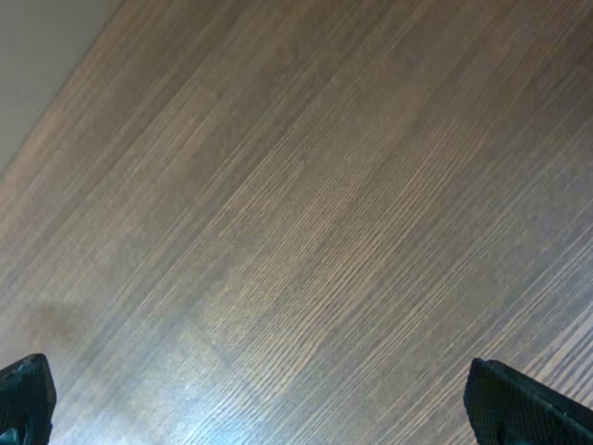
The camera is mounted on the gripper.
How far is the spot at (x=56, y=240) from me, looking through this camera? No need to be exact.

43cm

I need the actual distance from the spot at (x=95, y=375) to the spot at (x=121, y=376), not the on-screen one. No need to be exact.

3cm

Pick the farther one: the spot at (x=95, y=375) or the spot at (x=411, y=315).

the spot at (x=95, y=375)

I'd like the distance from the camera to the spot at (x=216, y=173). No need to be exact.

39cm

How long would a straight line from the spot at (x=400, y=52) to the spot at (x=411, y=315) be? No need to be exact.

21cm

